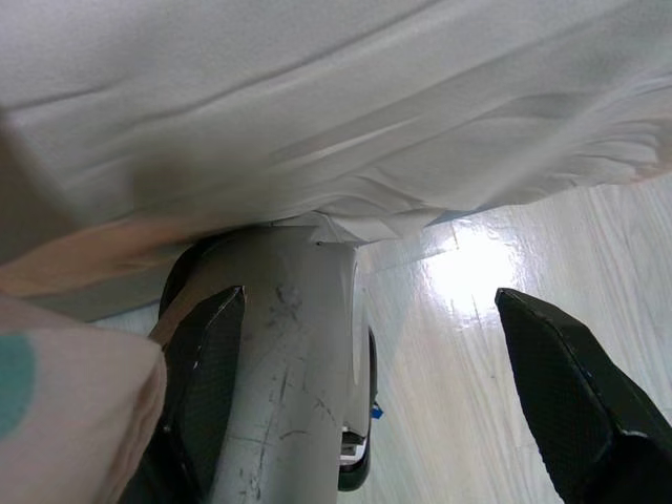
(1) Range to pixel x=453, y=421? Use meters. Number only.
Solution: 0.503
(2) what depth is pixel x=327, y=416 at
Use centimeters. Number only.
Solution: 12.4
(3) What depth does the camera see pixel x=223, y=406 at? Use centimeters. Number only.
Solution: 9.2
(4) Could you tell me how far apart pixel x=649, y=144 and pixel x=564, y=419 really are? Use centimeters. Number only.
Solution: 17.4
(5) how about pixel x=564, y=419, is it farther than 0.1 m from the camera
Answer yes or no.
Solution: no
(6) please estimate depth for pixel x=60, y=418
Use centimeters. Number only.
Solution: 4.9
